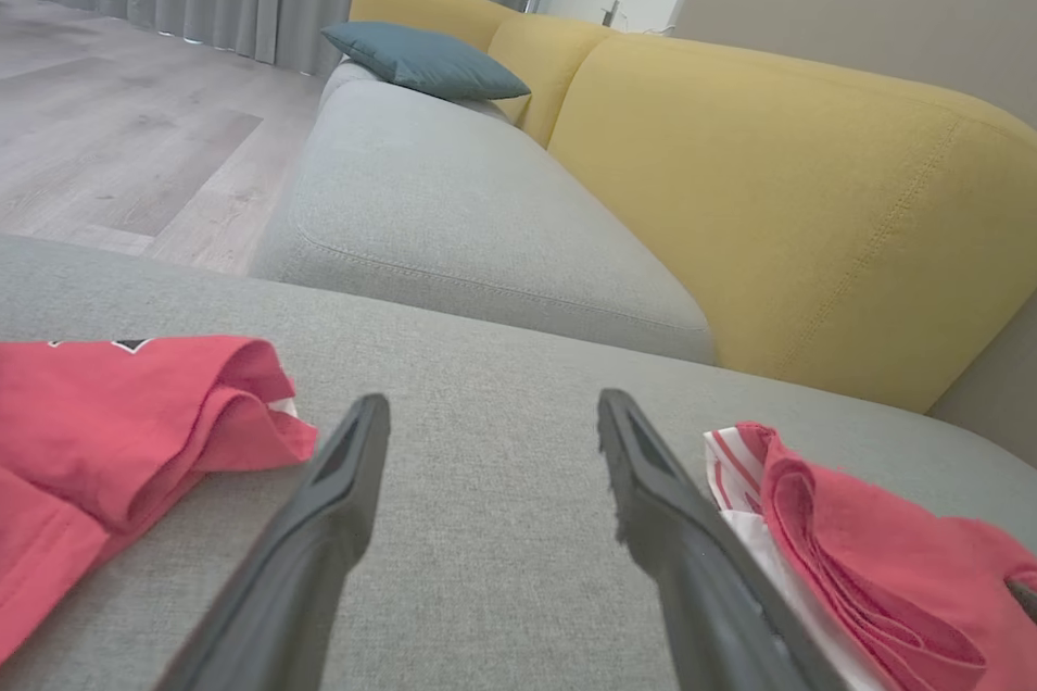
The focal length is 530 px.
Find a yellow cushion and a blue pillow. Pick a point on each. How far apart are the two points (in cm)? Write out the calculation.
Yellow cushion: at (849, 201), depth ≈ 58.8 cm
Blue pillow: at (419, 60), depth ≈ 144.7 cm
Offset in the image plane ≈ 88.5 cm
Depth offset = 144.7 − 58.8 = 85.9 cm
Distance = √(offset in the image plane² + depth offset²) = √(88.5² + 85.9²) = 123.3 cm
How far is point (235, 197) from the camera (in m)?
1.372
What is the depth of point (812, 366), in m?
0.648
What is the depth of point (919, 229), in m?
0.554
